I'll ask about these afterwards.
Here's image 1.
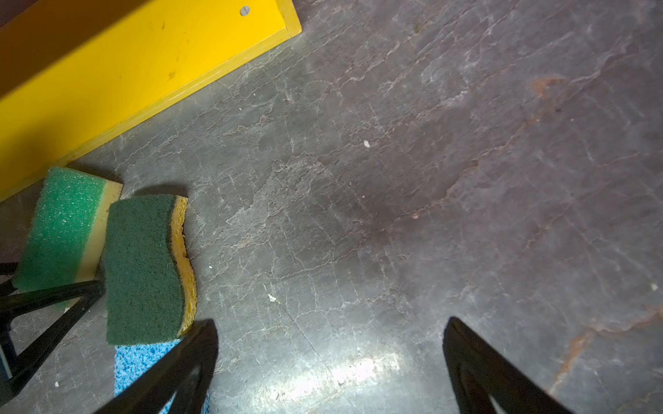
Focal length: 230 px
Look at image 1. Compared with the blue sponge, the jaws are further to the right in the image.
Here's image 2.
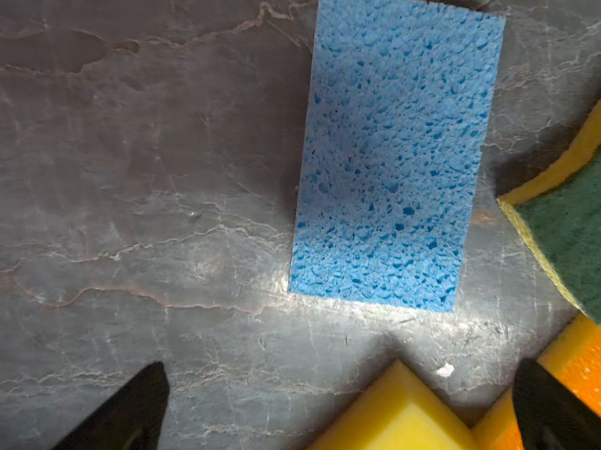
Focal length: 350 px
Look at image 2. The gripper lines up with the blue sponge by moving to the right.
